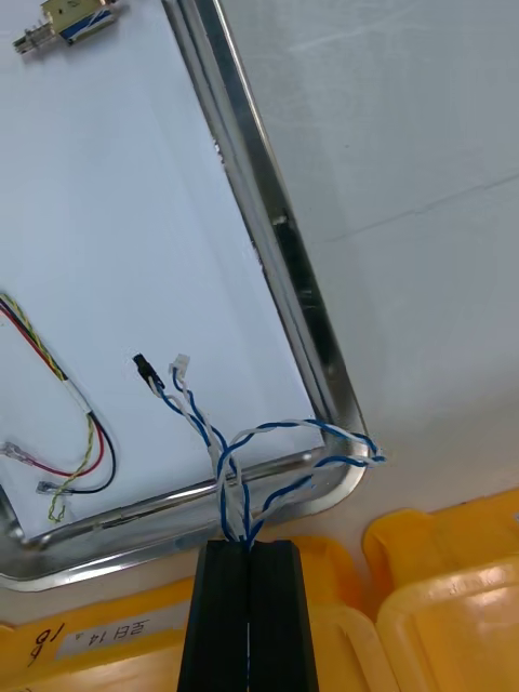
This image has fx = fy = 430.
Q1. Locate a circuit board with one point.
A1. Not in this picture.

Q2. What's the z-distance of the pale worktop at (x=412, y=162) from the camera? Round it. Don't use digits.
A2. Twenty-three centimetres.

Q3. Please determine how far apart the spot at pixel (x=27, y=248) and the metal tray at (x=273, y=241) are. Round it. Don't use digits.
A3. Fourteen centimetres.

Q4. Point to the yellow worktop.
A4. Not visible.

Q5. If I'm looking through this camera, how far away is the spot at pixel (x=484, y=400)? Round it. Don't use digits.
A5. Twenty-five centimetres.

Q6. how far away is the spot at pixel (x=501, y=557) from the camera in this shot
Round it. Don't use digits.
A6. Twenty-one centimetres.

